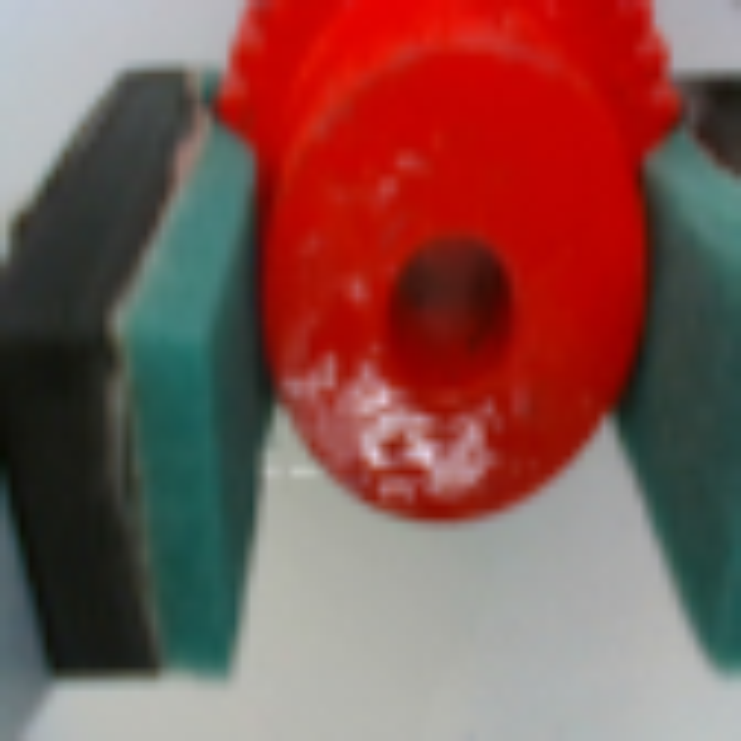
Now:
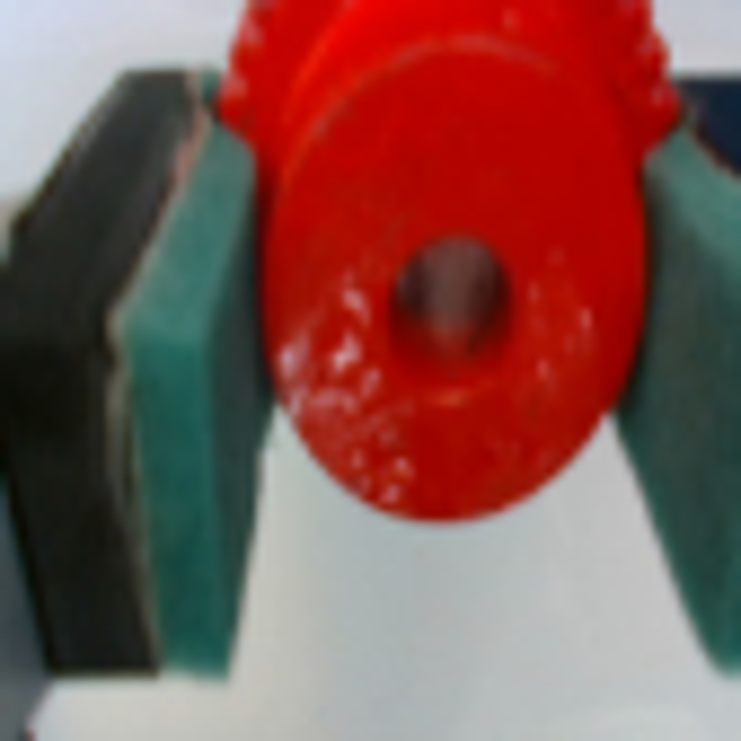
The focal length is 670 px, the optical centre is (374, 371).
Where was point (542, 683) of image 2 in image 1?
out of view
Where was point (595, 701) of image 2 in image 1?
out of view
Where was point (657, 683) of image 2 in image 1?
out of view
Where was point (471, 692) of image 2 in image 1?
out of view
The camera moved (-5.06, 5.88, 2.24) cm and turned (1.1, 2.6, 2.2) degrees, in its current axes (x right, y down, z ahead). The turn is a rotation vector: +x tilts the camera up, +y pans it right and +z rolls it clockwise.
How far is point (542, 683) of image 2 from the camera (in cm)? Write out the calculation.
In image 1: out of view, so can't triangulate
Depth by eye: about 31.1 cm
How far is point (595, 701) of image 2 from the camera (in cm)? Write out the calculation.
In image 1: out of view, so can't triangulate
Depth by eye: about 32.5 cm
